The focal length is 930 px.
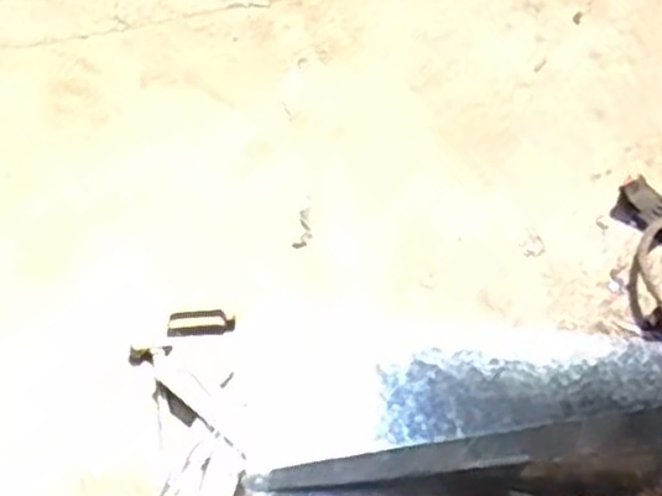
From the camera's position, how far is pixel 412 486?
1.228m

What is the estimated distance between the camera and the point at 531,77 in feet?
5.931

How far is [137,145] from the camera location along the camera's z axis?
1.697m

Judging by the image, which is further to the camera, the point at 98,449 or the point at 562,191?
the point at 562,191

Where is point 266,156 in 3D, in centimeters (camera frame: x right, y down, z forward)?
(-11.7, -16.7, 168.5)

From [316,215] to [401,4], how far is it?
0.515 m

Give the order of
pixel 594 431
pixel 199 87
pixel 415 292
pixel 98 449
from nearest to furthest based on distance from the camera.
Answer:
pixel 594 431 < pixel 98 449 < pixel 415 292 < pixel 199 87

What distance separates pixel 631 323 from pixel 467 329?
29.7cm

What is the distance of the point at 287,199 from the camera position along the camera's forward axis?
1.657 metres

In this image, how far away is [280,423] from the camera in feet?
4.833

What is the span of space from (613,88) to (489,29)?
0.273m

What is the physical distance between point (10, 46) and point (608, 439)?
1319mm

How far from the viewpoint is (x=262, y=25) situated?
1.824 meters

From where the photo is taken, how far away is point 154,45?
5.885ft

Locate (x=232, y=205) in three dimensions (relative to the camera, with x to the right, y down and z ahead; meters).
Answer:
(-0.176, -0.075, 1.650)

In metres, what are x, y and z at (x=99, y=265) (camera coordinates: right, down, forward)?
(-0.394, 0.029, 1.581)

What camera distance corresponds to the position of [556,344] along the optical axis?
1480 mm

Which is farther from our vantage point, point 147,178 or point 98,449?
point 147,178

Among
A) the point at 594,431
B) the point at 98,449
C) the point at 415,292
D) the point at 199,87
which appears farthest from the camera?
the point at 199,87

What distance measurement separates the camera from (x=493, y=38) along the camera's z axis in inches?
72.02

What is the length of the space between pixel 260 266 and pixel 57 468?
1.507 ft

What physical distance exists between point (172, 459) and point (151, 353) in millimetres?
177

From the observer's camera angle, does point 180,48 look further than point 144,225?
Yes
